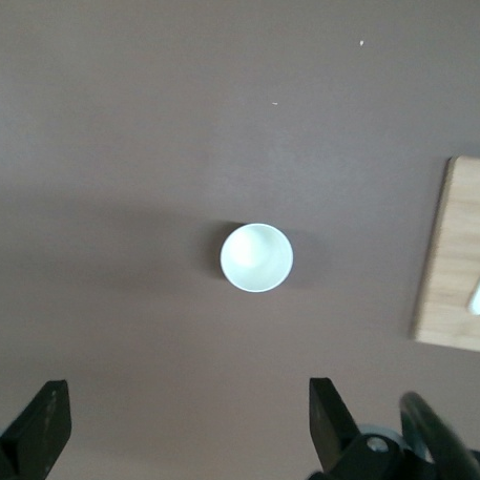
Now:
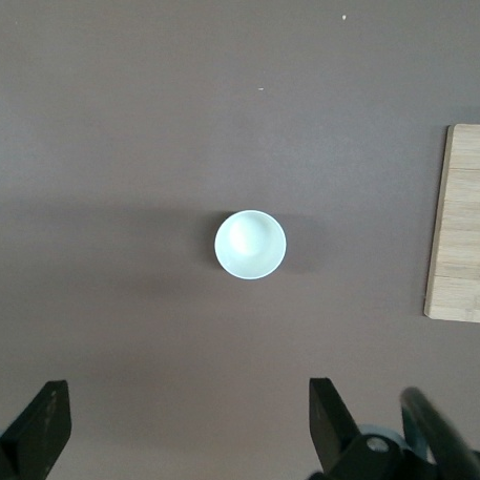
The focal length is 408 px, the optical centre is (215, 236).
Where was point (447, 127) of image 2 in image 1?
[449, 159]
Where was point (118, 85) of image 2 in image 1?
[131, 84]
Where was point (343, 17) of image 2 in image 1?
[361, 43]
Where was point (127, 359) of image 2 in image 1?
[115, 363]
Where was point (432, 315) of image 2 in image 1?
[420, 339]
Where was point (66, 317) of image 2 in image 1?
[55, 316]
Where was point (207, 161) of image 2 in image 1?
[215, 169]
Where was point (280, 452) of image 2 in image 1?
[262, 464]
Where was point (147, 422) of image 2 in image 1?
[130, 429]
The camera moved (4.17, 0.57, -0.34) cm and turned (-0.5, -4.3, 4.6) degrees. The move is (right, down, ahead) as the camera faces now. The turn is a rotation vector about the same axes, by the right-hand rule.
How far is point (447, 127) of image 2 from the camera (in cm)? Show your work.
In image 1: (449, 159)
Lens distortion: small
With the camera's turn undone = (449, 159) rotated by (0.5, 4.3, -4.6) degrees = (484, 131)
Shift in x = 484 - 447 = 37 px
Pixels from centre = 484 - 215 = 269 px
Depth = (focal length × move right - pixels from centre × move ahead) / shift = (408 × 4.17 - 269 × (-0.34)) / 37 = (1701.36 - (-91.46)) / 37 = 1792.82 / 37 = 48.5 cm
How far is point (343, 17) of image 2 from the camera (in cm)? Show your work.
In image 1: (361, 43)
Lens distortion: small
With the camera's turn undone = (361, 43) rotated by (0.5, 4.3, -4.6) degrees = (380, 20)
Shift in x = 380 - 343 = 37 px
Pixels from centre = 380 - 215 = 165 px
Depth = (focal length × move right - pixels from centre × move ahead) / shift = (408 × 4.17 - 165 × (-0.34)) / 37 = (1701.36 - (-56.1)) / 37 = 1757.46 / 37 = 47.5 cm
